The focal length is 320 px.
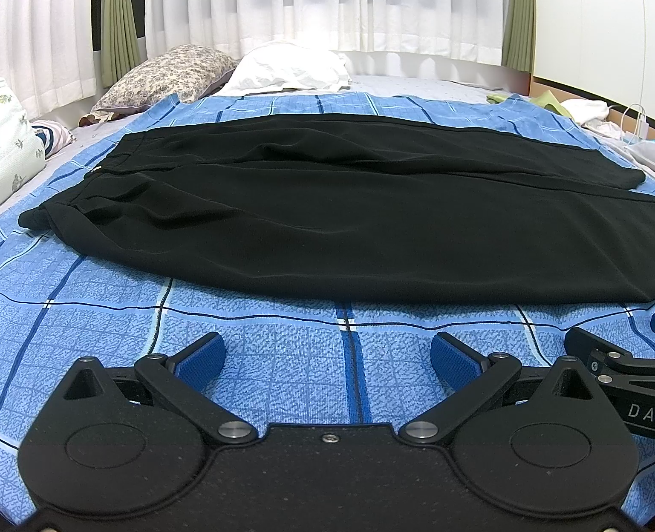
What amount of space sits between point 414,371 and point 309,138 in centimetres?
28.2

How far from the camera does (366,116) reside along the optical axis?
1.567 feet

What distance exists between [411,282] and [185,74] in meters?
1.16

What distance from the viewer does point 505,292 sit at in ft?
0.56

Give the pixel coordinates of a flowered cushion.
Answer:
(8, 137)

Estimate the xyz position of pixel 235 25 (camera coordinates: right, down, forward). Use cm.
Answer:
(-48.5, -124.4, 125.6)

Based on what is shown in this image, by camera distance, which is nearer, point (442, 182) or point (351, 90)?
point (442, 182)

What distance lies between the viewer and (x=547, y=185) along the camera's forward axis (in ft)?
1.00

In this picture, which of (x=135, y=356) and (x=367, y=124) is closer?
(x=135, y=356)

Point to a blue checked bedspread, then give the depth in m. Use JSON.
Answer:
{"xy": [289, 367], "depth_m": 0.142}

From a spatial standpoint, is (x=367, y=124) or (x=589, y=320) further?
(x=367, y=124)

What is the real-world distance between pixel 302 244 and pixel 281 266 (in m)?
0.03

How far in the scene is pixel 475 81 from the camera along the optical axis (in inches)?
57.79

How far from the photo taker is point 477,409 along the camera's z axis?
6.5 cm

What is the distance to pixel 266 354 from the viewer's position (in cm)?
14.7

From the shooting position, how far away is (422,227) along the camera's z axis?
22.8 centimetres

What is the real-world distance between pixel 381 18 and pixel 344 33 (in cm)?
21.2

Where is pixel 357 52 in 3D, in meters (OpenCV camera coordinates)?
(0.155, -1.123, 1.407)

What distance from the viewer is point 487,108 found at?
67.3cm
